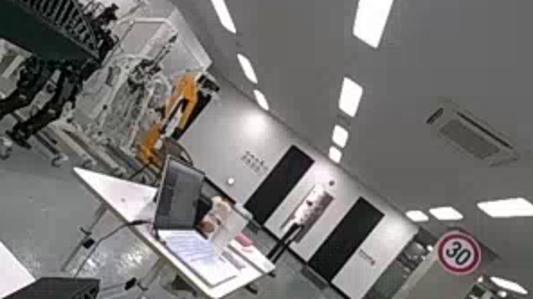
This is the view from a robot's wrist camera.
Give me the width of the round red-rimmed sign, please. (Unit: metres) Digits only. 0.5
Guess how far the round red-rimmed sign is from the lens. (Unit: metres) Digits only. 4.3
